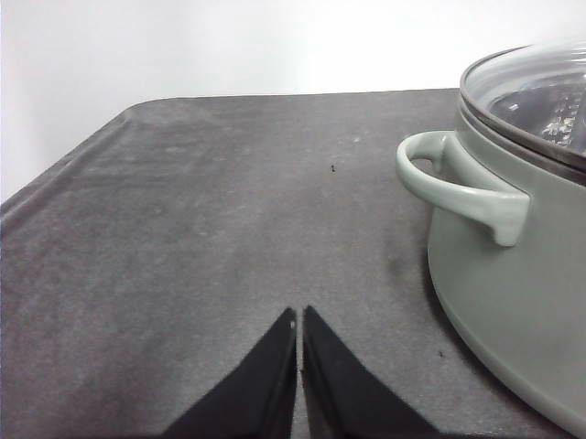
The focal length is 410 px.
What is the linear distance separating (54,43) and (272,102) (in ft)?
1.230

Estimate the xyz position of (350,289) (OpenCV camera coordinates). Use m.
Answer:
(0.034, 0.052, 0.308)

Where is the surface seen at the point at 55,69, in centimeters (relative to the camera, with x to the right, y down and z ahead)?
(-42.7, -25.6, 71.6)

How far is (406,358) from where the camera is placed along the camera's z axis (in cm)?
25.3

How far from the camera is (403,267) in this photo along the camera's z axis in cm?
32.4

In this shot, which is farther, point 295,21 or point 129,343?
point 295,21

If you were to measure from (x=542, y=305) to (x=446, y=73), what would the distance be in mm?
608

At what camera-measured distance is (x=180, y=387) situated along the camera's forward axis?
0.247m

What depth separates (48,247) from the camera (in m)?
0.374

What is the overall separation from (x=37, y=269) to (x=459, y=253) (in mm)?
330

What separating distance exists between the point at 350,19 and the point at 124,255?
0.511 metres

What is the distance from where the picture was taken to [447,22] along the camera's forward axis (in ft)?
2.147

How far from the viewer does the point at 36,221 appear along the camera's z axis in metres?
0.413

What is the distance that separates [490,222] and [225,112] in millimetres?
574

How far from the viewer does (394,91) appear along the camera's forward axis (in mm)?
718

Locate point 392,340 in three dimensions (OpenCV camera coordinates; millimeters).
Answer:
(56, 78, 266)

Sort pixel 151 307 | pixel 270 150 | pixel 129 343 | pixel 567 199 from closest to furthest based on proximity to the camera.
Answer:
1. pixel 567 199
2. pixel 129 343
3. pixel 151 307
4. pixel 270 150

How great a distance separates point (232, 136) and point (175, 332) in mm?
355

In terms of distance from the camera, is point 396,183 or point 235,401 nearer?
point 235,401

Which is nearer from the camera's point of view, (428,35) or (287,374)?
(287,374)

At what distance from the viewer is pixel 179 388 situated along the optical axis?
0.246 metres

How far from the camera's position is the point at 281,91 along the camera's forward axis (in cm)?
72.3

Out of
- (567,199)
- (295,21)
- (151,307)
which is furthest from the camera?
(295,21)
